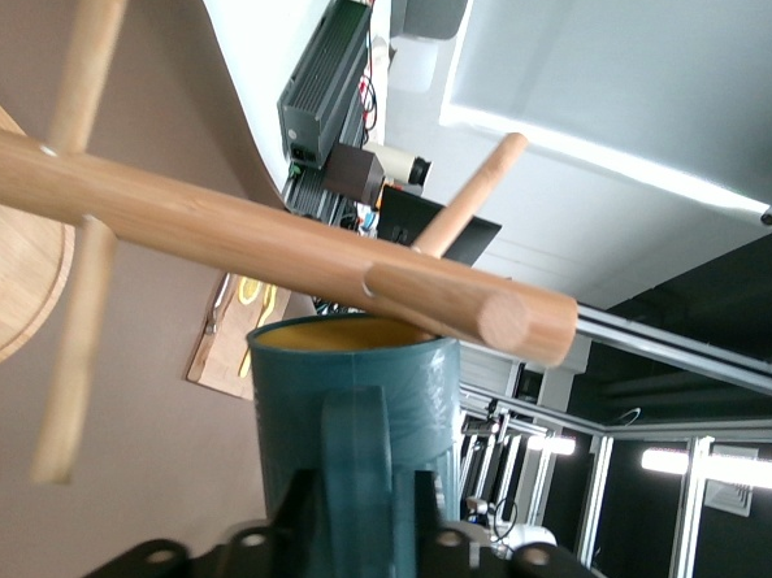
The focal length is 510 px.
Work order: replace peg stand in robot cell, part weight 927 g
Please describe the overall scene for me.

The view is tilted, with a teal mug near the black gripper and a wooden stand with several pegs stretching across the frame. Behind them are a tabletop with a wooden board and utensils, and some electronic equipment. Metal framing and bright strip lights fill the background on the right.

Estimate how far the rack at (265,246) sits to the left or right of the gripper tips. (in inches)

1.2 left

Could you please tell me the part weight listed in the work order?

927 g

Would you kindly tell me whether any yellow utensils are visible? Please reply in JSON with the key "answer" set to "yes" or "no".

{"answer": "yes"}

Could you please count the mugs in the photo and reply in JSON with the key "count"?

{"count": 1}

